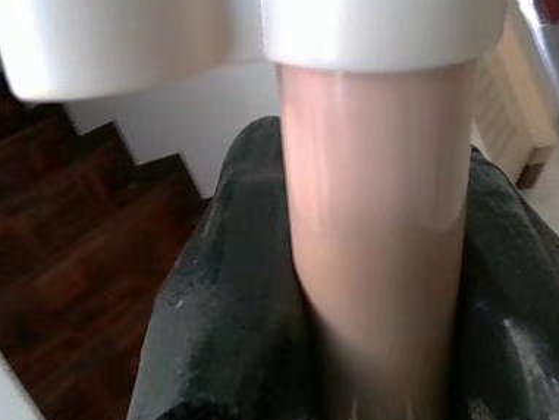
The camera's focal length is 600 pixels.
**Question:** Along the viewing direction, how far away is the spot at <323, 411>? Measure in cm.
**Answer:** 6.6 cm.

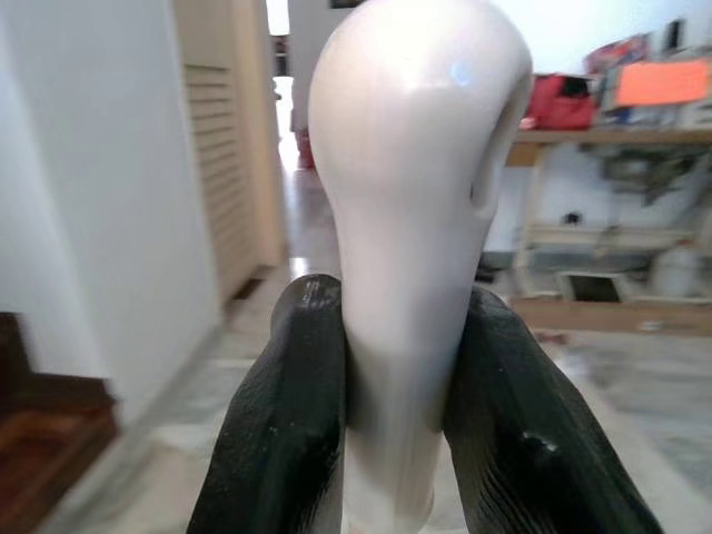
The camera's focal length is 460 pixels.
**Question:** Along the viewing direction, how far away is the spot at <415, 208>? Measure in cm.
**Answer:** 6.4 cm.

